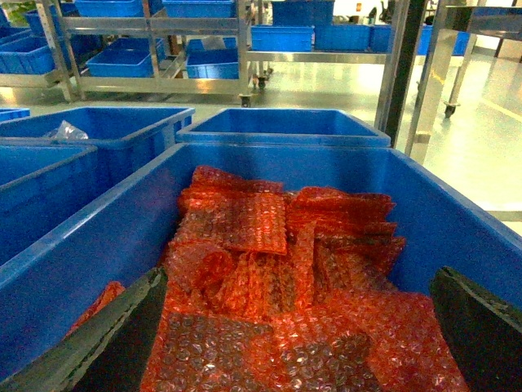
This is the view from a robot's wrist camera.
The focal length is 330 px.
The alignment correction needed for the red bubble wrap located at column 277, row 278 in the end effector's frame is 1 millimetre to the left and 166 millimetres down.
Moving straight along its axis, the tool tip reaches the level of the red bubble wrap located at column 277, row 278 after 175 millimetres.
